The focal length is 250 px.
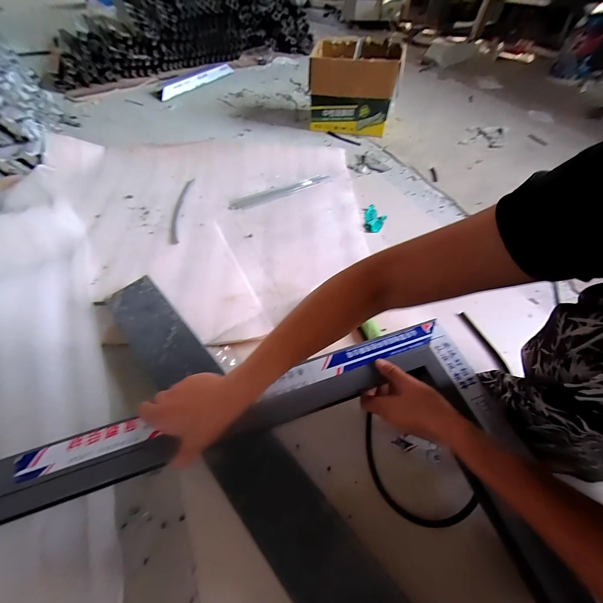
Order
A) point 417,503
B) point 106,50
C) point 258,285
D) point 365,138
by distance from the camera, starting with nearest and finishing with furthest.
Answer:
point 417,503 → point 258,285 → point 365,138 → point 106,50

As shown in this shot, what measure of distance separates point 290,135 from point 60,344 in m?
1.14

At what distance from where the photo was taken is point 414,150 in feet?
3.34

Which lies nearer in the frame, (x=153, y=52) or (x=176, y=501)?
(x=176, y=501)

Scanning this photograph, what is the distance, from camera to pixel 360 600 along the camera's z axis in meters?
0.32

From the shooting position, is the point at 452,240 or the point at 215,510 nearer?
the point at 452,240

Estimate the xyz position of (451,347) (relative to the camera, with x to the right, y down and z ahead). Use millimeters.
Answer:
(234, 72, 396)

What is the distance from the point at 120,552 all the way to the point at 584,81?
256.1 centimetres

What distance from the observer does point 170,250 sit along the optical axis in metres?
0.69

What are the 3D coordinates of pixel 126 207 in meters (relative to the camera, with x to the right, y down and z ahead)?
(-0.568, -0.305, 0.823)

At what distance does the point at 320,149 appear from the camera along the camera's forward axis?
93.0cm

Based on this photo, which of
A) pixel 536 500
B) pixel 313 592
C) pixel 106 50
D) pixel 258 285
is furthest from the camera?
pixel 106 50

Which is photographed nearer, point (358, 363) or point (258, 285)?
point (358, 363)

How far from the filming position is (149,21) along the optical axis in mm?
1362

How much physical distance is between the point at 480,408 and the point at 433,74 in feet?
6.10

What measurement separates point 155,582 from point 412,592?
13.94 inches

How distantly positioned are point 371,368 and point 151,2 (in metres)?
2.08

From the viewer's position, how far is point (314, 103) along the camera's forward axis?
102.5 centimetres

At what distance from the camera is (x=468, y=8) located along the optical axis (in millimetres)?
1762

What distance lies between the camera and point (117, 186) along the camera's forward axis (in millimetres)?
847

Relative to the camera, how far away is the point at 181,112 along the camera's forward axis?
1.29 meters

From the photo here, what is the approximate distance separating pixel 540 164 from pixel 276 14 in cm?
170.5

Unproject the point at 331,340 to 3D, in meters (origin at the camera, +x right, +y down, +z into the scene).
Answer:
(0.038, 0.049, 0.317)
